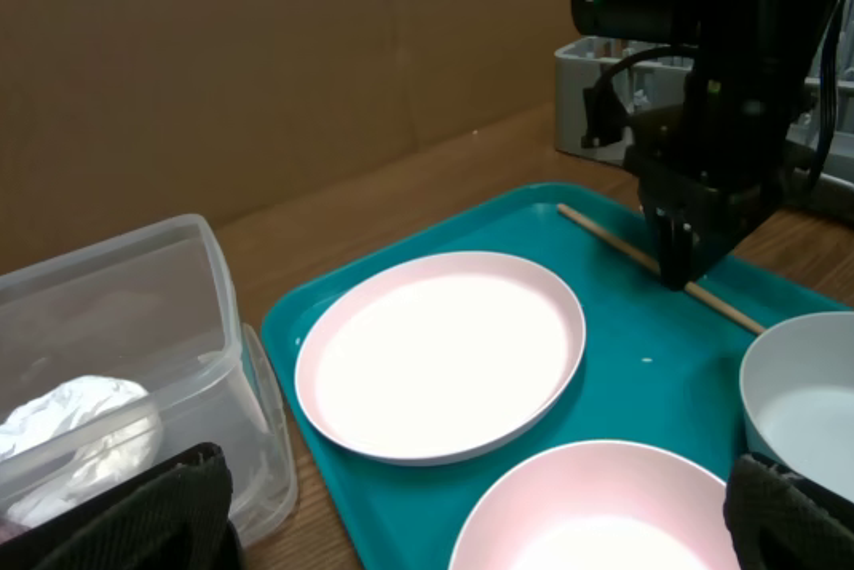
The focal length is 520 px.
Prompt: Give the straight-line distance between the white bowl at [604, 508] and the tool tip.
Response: About 6.1 in

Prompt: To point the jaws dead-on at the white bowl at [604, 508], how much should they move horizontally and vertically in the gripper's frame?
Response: Right by 2.2 in / down by 4.5 in

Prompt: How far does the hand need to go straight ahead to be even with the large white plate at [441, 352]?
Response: About 8.7 in

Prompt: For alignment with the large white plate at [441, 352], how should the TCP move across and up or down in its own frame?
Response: Left by 1.0 in / down by 4.6 in

